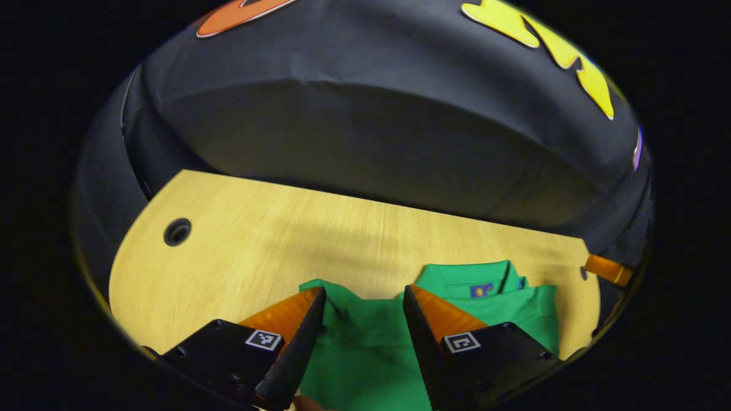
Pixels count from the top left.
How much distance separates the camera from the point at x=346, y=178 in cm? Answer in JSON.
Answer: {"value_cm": 26.3}
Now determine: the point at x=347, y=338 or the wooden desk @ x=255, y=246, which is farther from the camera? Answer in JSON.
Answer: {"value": "wooden desk @ x=255, y=246"}
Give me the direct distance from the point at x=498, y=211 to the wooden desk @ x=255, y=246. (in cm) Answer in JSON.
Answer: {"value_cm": 35.5}
